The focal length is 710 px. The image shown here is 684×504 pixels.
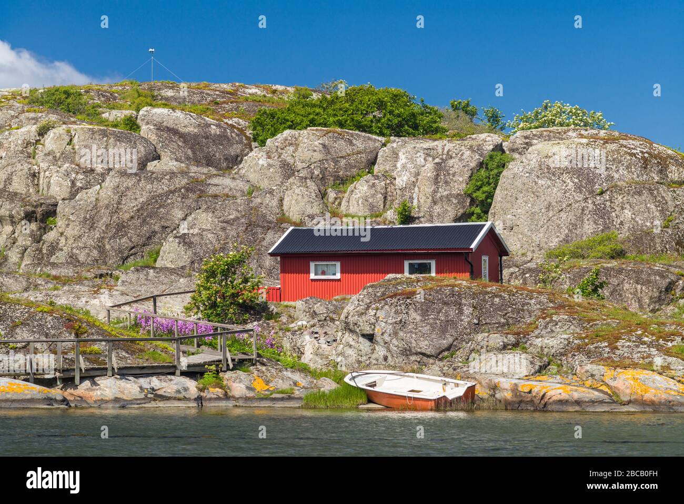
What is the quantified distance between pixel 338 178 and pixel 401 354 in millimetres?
29659

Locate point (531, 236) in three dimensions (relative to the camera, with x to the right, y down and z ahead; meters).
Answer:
(13.66, -1.12, 51.47)

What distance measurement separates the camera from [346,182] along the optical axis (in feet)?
198

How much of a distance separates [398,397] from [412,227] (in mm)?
16845

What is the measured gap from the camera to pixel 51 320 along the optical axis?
33.9 meters

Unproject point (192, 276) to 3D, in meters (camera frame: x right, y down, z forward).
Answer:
(-9.76, 1.60, 46.75)

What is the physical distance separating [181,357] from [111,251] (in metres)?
24.0

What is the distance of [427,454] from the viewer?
66.7ft

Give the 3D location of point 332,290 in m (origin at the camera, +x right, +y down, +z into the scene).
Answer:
(-0.55, 2.31, 42.78)

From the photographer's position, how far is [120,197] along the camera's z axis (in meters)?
57.2

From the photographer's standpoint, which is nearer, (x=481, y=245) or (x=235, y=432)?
(x=235, y=432)

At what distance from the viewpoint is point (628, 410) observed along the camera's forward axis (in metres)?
26.8

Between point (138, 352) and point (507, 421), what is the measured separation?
17.3 m

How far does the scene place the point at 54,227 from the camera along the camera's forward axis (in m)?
57.2

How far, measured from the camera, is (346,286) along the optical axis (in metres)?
42.5

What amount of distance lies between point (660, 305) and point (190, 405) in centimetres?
2611

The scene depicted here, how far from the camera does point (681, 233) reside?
47.8 meters

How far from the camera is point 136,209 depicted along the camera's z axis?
185 feet

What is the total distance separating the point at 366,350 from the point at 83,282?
844 inches

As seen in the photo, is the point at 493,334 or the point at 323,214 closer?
the point at 493,334
